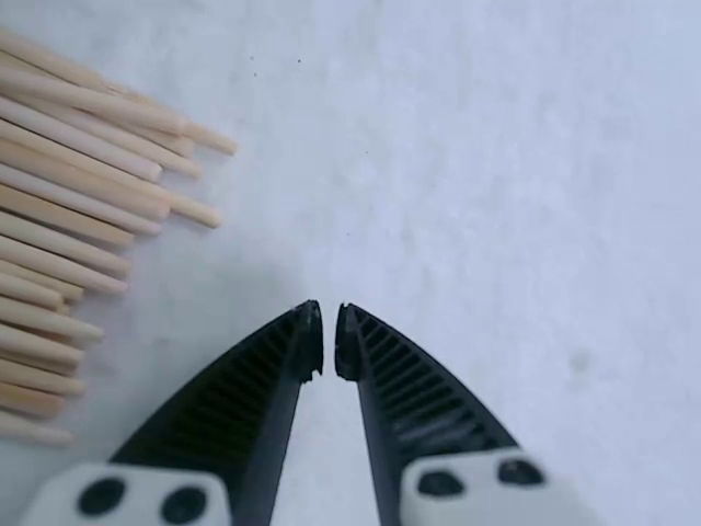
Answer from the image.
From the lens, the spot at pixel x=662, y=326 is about 7 inches away.
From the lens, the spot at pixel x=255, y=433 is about 3 inches away.
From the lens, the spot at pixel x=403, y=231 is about 6 inches away.
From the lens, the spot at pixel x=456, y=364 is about 6 inches away.
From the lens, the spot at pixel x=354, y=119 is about 7 inches away.
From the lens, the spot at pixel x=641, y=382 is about 7 inches away.
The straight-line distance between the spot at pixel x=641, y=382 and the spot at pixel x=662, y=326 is 1 inch.
